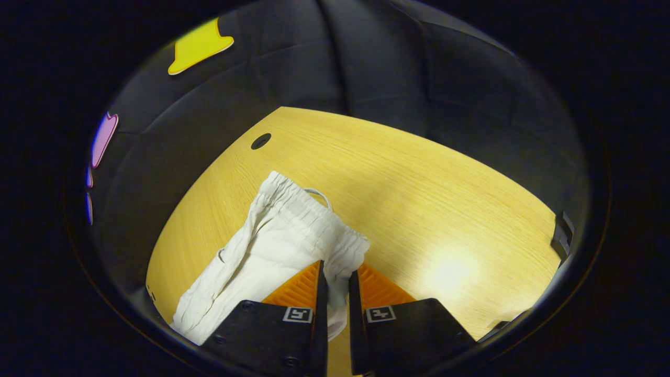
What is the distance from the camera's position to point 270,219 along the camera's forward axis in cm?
16.5

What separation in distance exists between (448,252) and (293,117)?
0.388 meters

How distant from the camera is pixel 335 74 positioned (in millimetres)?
344

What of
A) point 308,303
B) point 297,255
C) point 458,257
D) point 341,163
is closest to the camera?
point 308,303

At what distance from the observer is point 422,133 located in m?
0.431

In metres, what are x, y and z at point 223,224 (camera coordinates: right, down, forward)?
(-0.174, 0.056, 0.213)

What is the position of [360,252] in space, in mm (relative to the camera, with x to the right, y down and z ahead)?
(20, 54, 126)

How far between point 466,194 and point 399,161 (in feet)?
0.282

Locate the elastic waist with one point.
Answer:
(309, 219)

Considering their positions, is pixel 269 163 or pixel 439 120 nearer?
pixel 269 163

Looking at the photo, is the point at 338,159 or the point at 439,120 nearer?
the point at 338,159

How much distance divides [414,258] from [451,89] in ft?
1.402

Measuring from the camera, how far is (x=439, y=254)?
11.3cm

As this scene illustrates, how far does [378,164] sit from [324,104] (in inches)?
14.13

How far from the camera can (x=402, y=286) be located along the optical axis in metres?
0.109

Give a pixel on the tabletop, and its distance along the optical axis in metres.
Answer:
(418, 178), 0.160 metres

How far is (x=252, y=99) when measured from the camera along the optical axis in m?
0.338

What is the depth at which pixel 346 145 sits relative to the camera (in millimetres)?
222

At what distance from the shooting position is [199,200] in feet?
0.924
